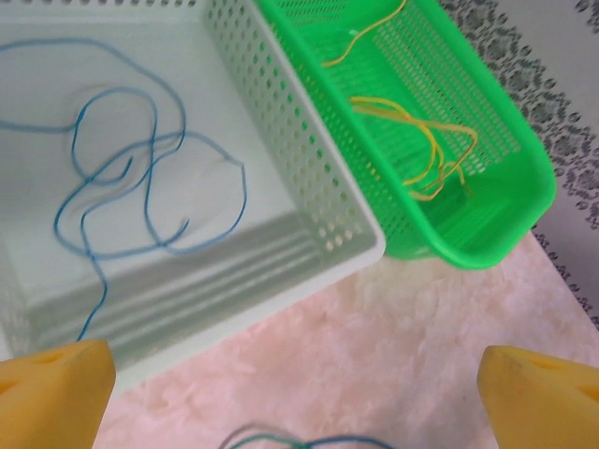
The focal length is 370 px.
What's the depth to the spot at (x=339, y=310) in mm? 352
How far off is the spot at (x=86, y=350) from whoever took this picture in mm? 84
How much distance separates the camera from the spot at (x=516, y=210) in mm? 397
